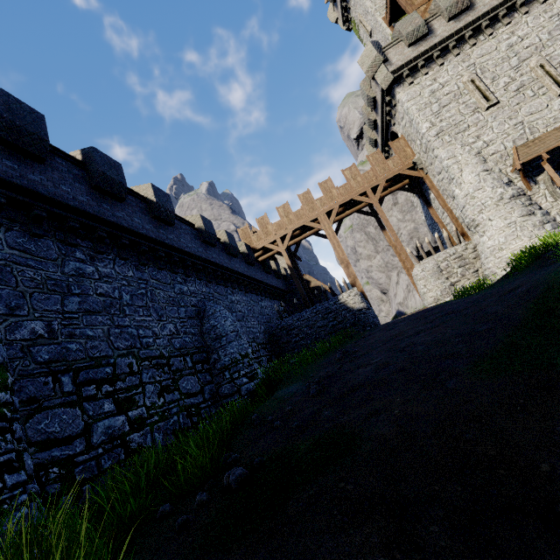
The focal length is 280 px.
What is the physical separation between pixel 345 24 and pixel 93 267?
35.9 meters

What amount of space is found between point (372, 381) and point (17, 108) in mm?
12802

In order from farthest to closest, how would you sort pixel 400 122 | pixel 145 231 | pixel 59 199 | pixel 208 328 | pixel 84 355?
1. pixel 400 122
2. pixel 208 328
3. pixel 145 231
4. pixel 59 199
5. pixel 84 355

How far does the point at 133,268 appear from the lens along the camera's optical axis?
11.4m

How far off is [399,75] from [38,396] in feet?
79.8

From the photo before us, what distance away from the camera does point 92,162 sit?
35.3 feet

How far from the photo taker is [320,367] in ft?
37.4

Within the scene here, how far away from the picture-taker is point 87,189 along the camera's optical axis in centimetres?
1040

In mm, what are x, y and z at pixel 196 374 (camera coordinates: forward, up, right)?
(12000, -4031, -3581)

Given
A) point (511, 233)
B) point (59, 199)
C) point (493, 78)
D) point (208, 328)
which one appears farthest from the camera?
point (493, 78)

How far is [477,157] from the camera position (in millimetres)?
16344

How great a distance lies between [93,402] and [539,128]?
954 inches

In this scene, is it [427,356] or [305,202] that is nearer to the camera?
[427,356]

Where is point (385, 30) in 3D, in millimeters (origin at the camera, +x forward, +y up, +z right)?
(23328, 20813, 8784)

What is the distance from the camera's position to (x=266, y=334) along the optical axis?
2117 centimetres

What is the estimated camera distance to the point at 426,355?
6.73 m

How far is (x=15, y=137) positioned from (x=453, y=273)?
21703 millimetres

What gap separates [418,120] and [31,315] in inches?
861

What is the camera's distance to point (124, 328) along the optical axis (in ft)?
31.8

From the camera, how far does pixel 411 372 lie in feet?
19.8

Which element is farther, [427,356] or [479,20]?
[479,20]

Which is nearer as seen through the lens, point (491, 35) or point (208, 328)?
point (208, 328)

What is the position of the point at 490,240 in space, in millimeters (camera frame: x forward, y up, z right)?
(15688, 2231, 11790)
